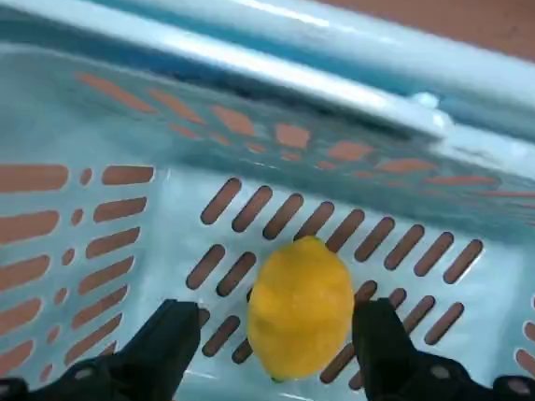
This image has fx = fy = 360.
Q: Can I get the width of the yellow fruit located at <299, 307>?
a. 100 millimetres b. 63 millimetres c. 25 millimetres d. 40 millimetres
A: b
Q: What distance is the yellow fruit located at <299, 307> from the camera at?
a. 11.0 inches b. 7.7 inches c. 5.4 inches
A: b
